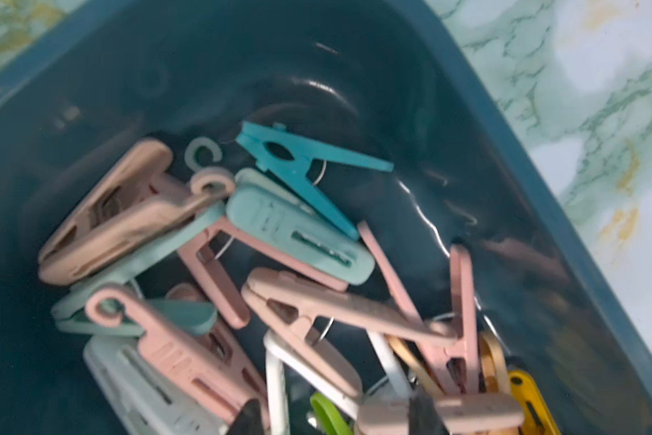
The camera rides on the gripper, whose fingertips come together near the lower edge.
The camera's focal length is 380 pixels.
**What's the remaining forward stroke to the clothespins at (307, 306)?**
Approx. 4.2cm

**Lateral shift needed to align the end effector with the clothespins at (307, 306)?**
0.7cm to the left

